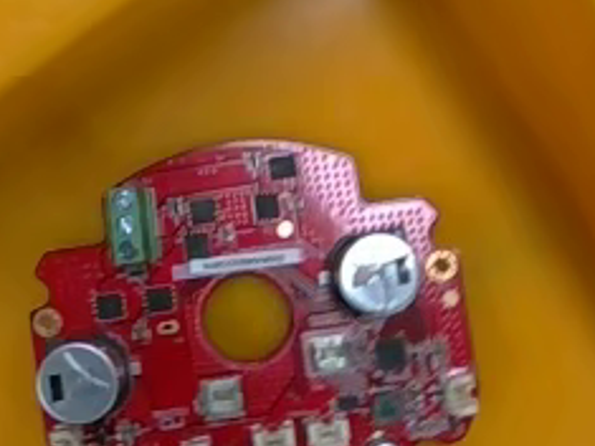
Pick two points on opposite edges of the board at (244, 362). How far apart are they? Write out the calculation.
Physical span ~ 9.0 cm
Opposite edges: (36, 396), (466, 326)
Apparent span = sqrt((466 - 36)**2 + (396 - 326)**2) = 436 px
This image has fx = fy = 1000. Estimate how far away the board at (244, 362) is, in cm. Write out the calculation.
Depth = focal length * physical span / apparent span = 1000 * 9.0 / 436 = 20.6 cm
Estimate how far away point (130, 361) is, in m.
0.211
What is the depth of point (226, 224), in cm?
21.1
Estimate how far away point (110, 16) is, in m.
0.149
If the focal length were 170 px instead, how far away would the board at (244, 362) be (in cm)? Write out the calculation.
Depth = focal length * physical span / apparent span = 170 * 9.0 / 436 = 3.5 cm
